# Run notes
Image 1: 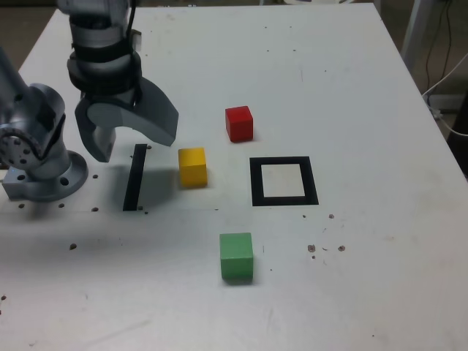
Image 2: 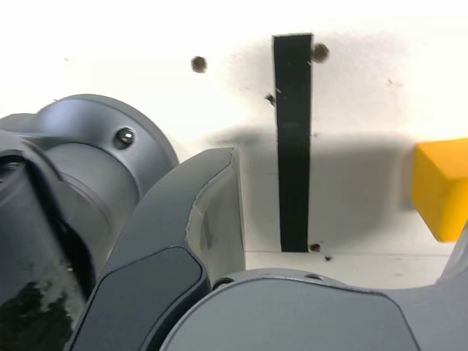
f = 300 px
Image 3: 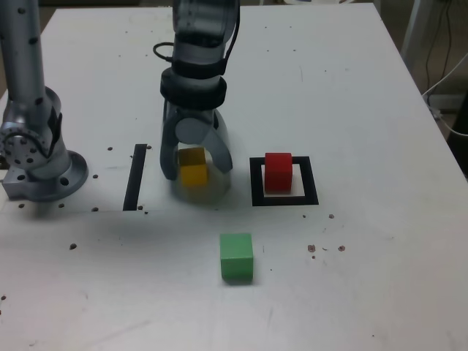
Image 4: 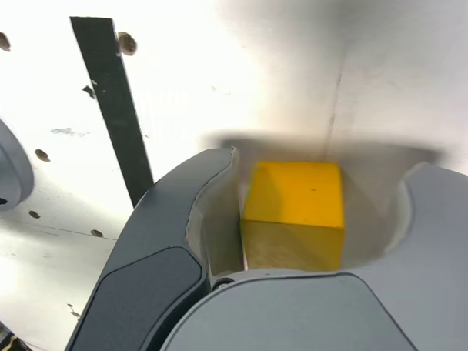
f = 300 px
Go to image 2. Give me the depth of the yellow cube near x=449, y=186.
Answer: roughly 140 millimetres
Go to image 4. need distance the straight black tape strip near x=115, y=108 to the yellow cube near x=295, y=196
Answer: roughly 96 millimetres
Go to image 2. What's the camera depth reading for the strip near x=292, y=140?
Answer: roughly 180 millimetres
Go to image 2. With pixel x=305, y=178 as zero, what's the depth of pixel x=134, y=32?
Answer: roughly -32 millimetres
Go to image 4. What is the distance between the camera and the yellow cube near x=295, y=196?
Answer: roughly 124 millimetres
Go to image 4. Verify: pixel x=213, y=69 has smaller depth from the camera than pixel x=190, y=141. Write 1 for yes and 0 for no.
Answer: 1
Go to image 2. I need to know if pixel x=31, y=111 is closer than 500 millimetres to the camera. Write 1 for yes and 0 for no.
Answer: 1
